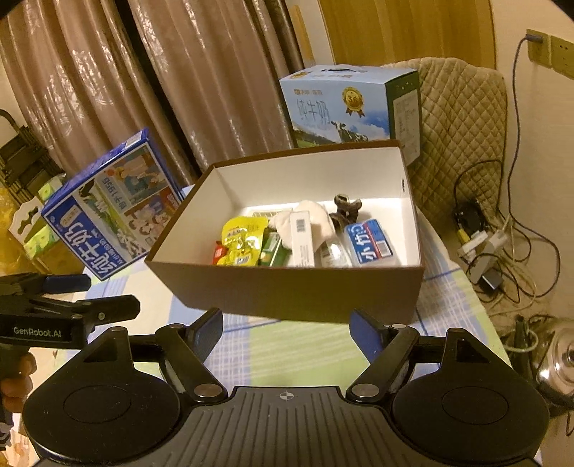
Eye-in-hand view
**Question:** Could you estimate how far point (98,75) is from the camera?
1: 0.669 metres
2: 0.435 metres
3: 0.284 metres
4: 1.027 metres
**Answer:** 4

**Question:** Tell me how much more distant point (488,302) is than point (264,237).
1: 0.126 metres
2: 0.071 metres
3: 0.022 metres
4: 0.040 metres
**Answer:** 1

**Question:** Guess how far point (194,220) is from the lens.
1: 1.949 metres
2: 0.923 metres
3: 0.437 metres
**Answer:** 3

**Question:** Please determine how far apart point (488,302) and point (283,309) are.
1: 1.134 metres
2: 0.584 metres
**Answer:** 2

**Question:** How far do you reckon point (70,192) is from point (98,75)?
1: 0.540 metres
2: 1.305 metres
3: 0.839 metres
4: 2.029 metres
**Answer:** 2

**Question:** camera to point (283,309) distance pls
1: 0.331 metres
2: 0.164 metres
**Answer:** 1

**Question:** Please tell me the depth of point (70,192) as seen from the camera.
1: 0.224 metres
2: 0.378 metres
**Answer:** 2

**Question:** What depth would a depth sensor at the camera report for point (396,255)?
1: 0.762 metres
2: 1.553 metres
3: 3.166 metres
4: 0.374 metres
**Answer:** 4

